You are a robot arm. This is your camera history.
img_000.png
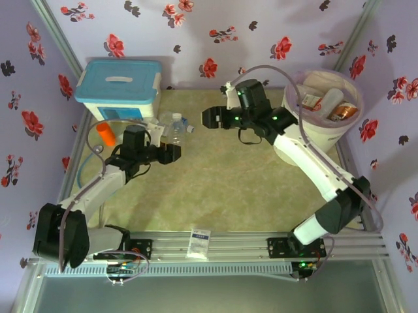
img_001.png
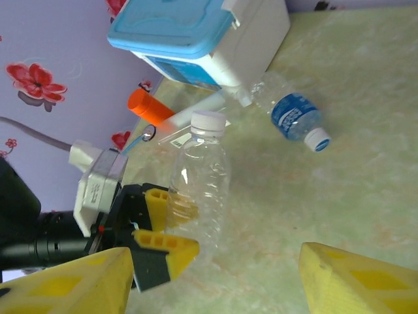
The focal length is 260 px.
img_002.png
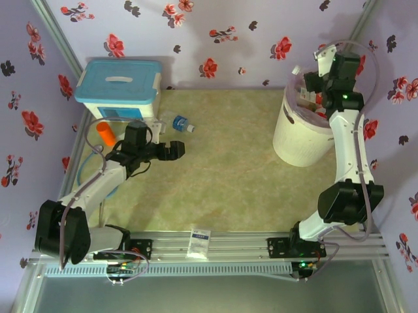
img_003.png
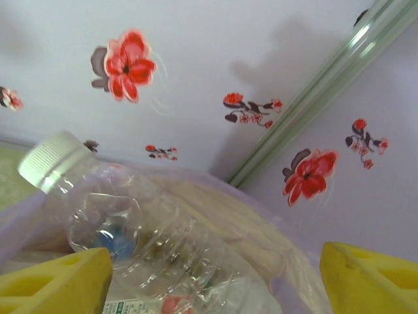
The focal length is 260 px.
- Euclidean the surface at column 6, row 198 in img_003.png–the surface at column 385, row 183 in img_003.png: 540 mm
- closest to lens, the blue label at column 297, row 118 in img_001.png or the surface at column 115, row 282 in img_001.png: the surface at column 115, row 282 in img_001.png
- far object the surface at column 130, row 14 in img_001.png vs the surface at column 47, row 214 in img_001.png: the surface at column 130, row 14 in img_001.png
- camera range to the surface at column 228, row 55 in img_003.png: 364 mm
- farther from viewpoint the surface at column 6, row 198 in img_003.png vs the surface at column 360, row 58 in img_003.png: the surface at column 6, row 198 in img_003.png
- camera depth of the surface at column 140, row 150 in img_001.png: 633 mm
